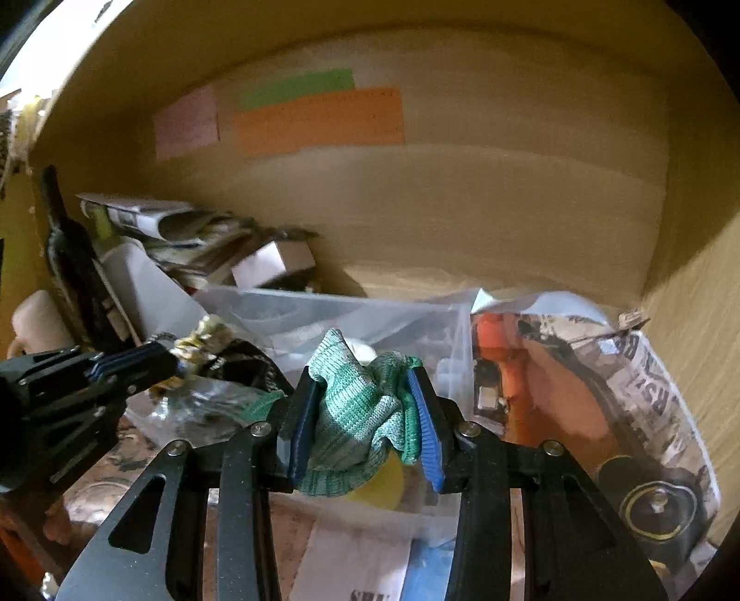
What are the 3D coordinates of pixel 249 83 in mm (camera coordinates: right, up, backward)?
(-135, 263, -241)

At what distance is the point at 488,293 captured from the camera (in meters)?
0.308

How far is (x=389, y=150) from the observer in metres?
0.257

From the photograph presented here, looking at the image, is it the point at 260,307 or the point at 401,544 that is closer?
the point at 401,544

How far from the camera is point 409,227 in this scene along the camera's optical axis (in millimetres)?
297

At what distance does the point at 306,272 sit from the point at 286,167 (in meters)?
0.128

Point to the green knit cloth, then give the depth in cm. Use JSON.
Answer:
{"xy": [356, 412], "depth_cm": 9.6}

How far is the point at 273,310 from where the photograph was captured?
276 millimetres

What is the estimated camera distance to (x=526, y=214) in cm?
24.8

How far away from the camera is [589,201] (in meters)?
0.211

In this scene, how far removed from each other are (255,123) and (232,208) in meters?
0.122

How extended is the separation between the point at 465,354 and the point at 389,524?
0.122 metres

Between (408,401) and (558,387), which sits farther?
(558,387)

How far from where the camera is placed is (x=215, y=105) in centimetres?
26.3

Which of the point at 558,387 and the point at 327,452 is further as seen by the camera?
the point at 558,387

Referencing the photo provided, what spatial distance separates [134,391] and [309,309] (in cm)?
16.7

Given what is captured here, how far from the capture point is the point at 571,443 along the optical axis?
0.169 meters

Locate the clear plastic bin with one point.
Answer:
(444, 324)

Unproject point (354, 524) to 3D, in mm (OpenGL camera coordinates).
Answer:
(-5, -139, -143)
